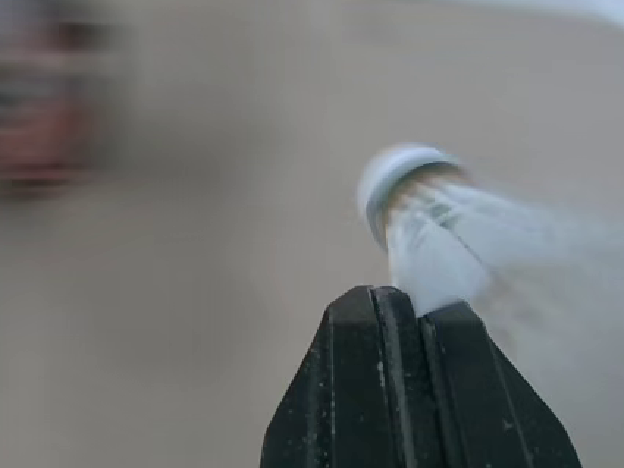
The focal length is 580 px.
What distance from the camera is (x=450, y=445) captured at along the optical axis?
0.058m

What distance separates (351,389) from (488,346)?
0.019 m

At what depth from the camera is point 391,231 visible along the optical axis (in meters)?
0.108

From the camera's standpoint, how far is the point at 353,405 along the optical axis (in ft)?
0.204

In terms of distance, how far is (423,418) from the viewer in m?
0.062

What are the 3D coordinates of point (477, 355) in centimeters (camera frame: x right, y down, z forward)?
(2.0, 1.5, 6.8)

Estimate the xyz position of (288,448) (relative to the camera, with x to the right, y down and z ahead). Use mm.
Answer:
(-2, 23, 61)

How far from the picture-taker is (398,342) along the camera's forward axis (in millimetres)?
71

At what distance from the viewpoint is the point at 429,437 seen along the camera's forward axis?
0.060 m

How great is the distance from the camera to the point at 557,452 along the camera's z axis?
5.8cm

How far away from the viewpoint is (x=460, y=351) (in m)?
0.069

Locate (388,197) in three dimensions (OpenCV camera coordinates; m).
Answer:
(0.015, -0.007, 0.114)

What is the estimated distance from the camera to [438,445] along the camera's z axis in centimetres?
6.0

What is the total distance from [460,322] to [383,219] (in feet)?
0.135
